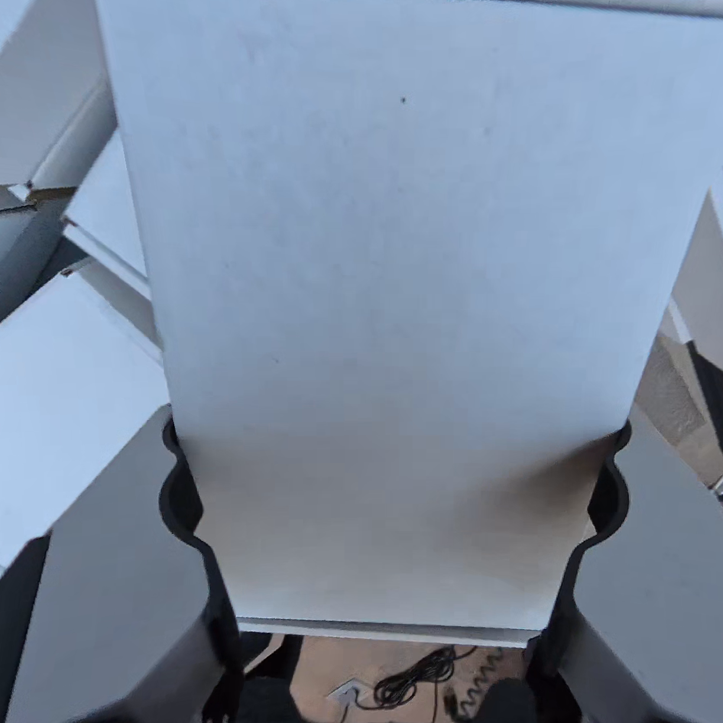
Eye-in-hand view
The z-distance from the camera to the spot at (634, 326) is four inches.
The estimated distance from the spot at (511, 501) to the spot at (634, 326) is two inches.
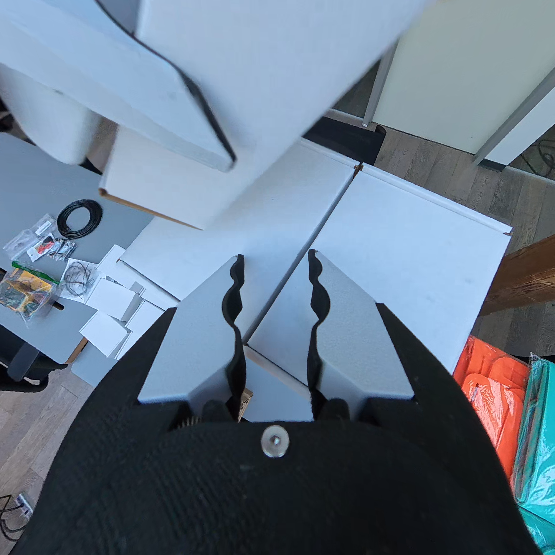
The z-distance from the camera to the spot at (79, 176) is forty-six inches.
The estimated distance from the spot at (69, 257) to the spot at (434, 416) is fifty-four inches.
